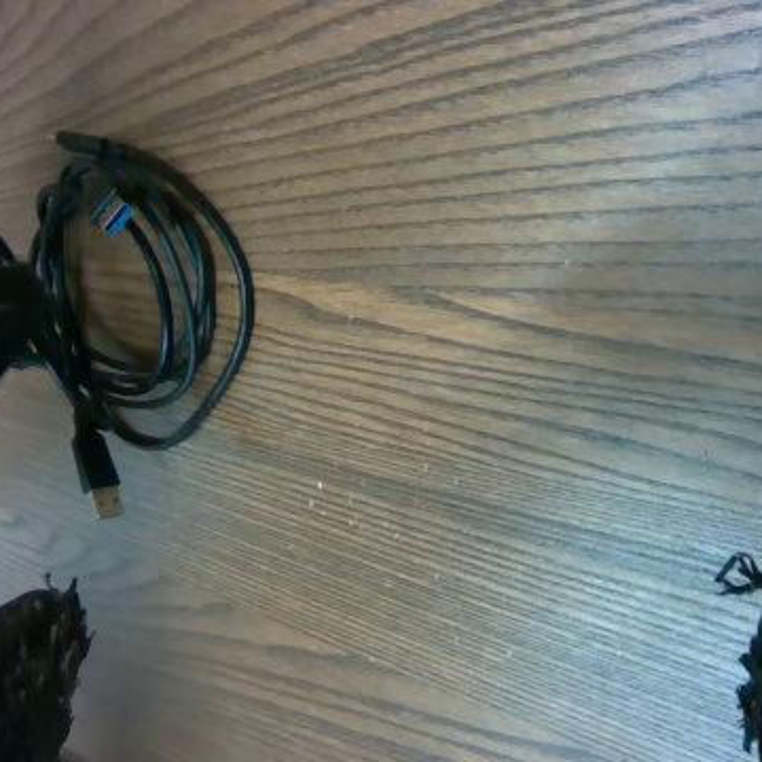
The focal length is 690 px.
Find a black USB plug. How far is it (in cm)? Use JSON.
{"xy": [94, 458], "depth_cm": 29.6}
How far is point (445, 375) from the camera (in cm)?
23.7
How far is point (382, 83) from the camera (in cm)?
21.9
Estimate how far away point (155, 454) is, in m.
0.334
